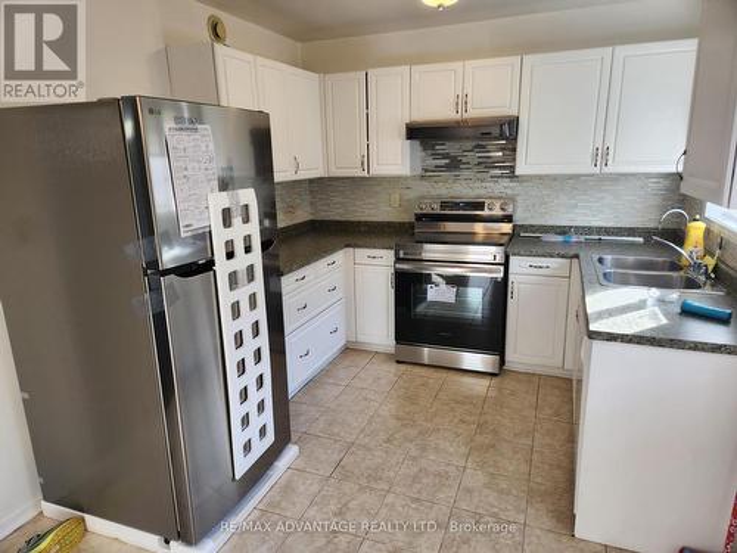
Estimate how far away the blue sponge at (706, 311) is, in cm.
175.5
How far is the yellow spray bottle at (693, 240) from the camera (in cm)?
258.8
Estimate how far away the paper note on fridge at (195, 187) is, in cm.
160.5
